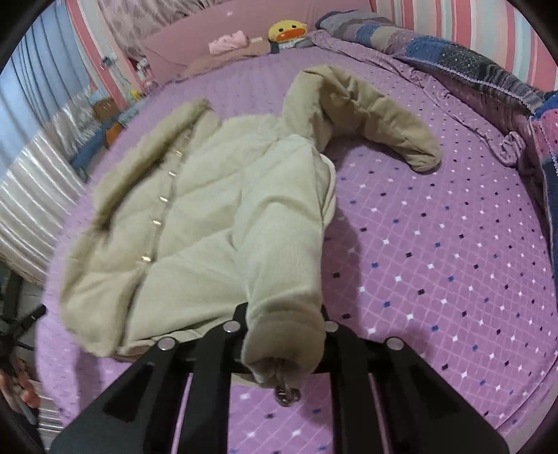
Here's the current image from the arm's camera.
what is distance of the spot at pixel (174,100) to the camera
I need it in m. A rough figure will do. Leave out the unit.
0.89
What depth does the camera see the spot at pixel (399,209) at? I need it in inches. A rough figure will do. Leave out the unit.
12
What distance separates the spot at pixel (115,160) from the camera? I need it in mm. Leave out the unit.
677
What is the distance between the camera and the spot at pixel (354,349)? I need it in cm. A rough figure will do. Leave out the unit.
6
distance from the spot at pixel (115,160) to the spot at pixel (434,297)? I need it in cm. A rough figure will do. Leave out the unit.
106
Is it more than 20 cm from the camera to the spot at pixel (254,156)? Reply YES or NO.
YES
